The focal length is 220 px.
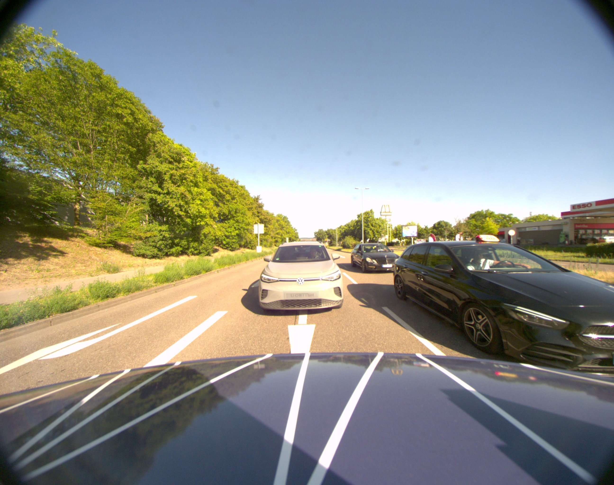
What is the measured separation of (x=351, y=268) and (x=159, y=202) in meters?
12.5

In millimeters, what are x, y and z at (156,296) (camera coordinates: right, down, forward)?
(-5384, 1829, 7666)

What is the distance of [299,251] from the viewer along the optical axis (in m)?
6.00

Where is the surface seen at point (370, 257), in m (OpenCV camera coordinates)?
(3.11, 0.60, 10.69)

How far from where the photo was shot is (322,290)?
433 centimetres

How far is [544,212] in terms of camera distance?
217ft

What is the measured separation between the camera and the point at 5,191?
964 cm

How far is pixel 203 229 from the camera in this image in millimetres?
20528

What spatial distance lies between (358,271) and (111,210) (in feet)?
53.1

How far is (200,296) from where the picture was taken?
7.34 m

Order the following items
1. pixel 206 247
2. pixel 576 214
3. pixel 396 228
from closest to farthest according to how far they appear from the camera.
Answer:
pixel 206 247
pixel 576 214
pixel 396 228

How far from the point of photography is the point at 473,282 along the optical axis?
323cm

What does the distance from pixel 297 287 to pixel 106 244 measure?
14.9m

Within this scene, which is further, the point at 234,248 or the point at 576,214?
the point at 576,214

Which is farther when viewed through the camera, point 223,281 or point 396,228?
point 396,228

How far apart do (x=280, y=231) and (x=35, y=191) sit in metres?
64.9

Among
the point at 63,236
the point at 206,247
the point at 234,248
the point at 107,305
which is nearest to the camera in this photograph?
the point at 107,305

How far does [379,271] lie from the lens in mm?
10157

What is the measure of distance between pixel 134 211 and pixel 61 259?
284 inches

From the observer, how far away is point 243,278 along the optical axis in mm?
10914

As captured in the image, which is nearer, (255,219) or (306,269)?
(306,269)

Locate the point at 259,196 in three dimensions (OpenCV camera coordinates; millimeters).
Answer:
(-10099, -10011, 45059)

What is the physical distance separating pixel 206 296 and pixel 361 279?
624 cm
